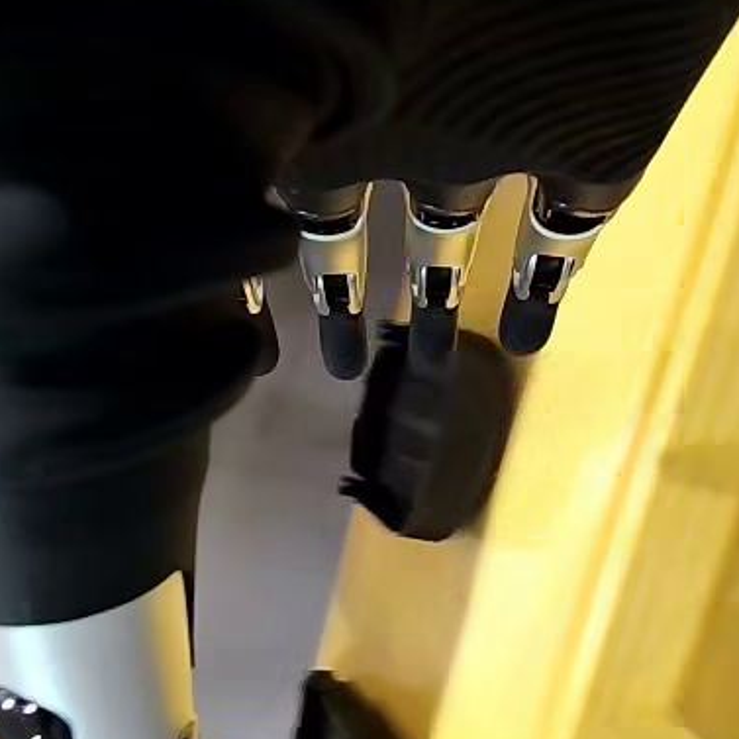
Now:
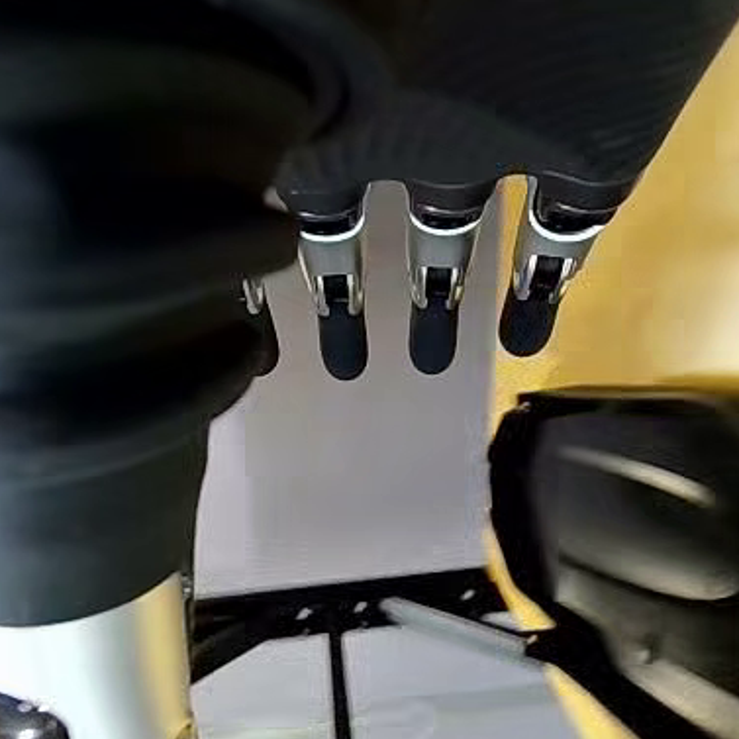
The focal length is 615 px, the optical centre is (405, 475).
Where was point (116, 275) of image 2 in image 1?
on the gripper
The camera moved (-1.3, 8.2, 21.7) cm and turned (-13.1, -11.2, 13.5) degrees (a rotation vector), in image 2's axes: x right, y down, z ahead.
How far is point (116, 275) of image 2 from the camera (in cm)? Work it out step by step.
In image 1: it moves with the camera, so can't triangulate
Depth by eye ≈ 4.7 cm
